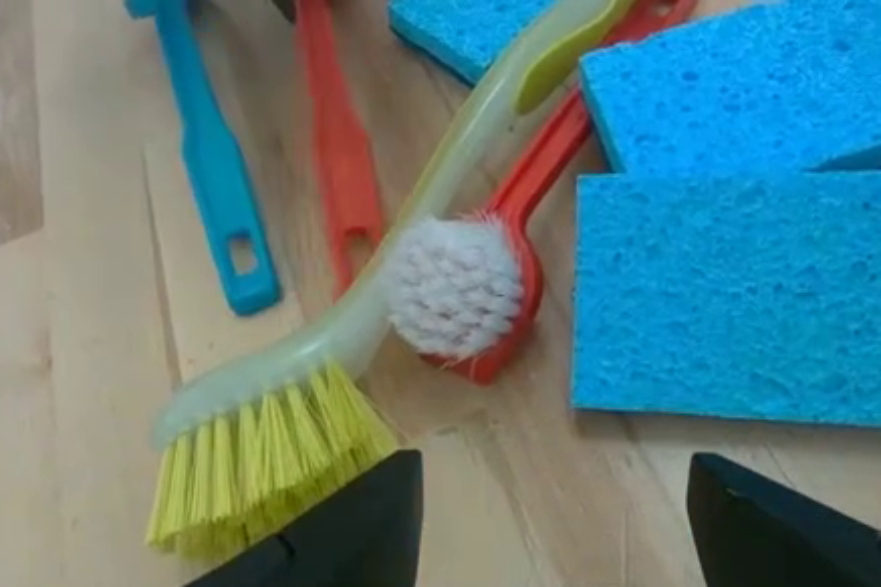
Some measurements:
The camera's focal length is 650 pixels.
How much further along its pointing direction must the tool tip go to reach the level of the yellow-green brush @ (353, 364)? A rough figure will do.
Roughly 8 cm.
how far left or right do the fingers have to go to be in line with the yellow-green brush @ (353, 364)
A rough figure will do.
5 cm to the left, more or less.
